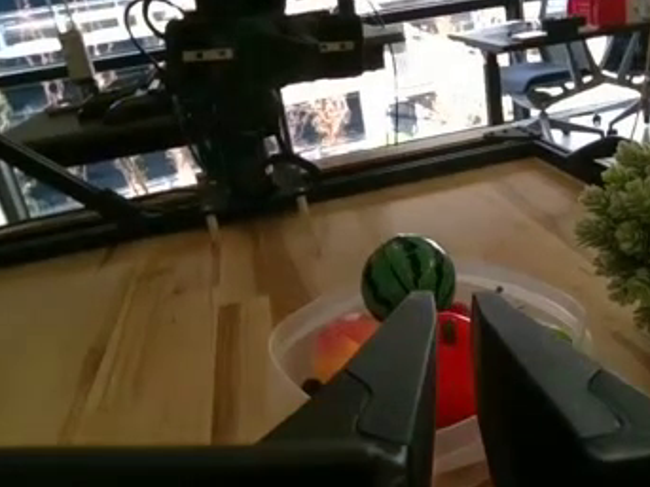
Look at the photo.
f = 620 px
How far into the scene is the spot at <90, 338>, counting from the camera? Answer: 57.1 centimetres
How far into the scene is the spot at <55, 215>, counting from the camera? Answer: 88.7 centimetres
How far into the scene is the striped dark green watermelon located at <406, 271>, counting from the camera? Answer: 40.1 centimetres
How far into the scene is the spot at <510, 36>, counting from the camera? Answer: 281.5 centimetres
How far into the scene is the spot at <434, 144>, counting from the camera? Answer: 90.7 centimetres
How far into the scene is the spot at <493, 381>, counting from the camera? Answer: 8.6 centimetres
